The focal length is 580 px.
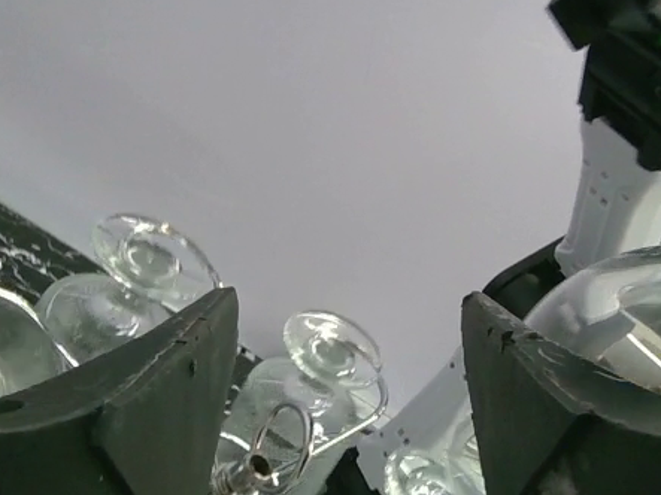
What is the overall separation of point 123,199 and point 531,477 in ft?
2.638

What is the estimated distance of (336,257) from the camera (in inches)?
33.66

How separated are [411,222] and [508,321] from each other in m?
0.719

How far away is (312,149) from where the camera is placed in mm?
781

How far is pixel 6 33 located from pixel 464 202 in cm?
62.9

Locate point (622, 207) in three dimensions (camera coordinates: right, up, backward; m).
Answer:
(0.185, 0.025, -0.358)

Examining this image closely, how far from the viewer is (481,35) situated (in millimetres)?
706

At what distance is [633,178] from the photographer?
335 mm

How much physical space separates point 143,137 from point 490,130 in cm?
46.1

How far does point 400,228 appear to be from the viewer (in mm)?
831

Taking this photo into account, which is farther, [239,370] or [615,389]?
[239,370]

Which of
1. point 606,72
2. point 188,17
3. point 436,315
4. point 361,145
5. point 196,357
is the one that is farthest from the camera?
point 436,315

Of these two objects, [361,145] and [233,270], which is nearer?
[361,145]

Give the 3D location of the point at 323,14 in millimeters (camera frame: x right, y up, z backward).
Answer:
(-9, 286, -701)

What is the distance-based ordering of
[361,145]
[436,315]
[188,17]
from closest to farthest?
[188,17] < [361,145] < [436,315]

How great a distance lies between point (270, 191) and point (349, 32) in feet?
0.784

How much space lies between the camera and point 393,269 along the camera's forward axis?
2.826 ft

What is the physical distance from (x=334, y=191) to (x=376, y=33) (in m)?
0.218

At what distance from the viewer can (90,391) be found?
3.22 inches

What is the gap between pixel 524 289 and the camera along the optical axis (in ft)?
1.571

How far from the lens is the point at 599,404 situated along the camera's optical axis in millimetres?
75

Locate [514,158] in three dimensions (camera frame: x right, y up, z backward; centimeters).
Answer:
(25.0, 12.1, -77.9)
